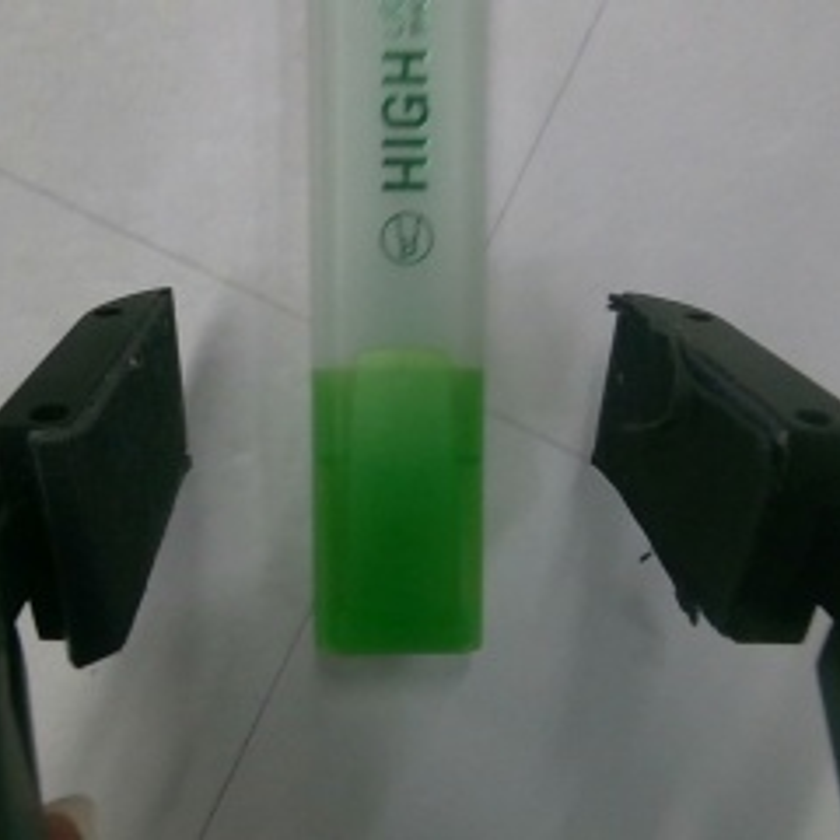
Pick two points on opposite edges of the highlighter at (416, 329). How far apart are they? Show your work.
Actual span ~ 2.6 cm
Opposite edges: (313, 329), (484, 329)
Span in the image = 484 - 313 = 171 px
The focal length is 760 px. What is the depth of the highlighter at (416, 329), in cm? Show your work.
Distance = focal length * actual span / span in the image = 760 * 2.6 / 171 = 11.6 cm
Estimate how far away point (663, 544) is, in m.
0.091
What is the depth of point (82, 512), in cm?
7.3
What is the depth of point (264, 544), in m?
0.117
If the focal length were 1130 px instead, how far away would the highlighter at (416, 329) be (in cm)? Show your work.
Distance = focal length * actual span / span in the image = 1130 * 2.6 / 171 = 17.2 cm
